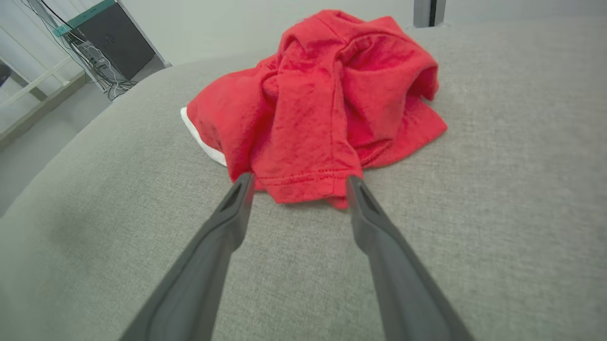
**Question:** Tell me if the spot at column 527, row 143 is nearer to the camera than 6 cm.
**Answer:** no

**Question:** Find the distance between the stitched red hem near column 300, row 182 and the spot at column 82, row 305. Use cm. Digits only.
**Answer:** 21.6

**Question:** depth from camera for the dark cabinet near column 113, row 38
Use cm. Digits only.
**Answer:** 167.3

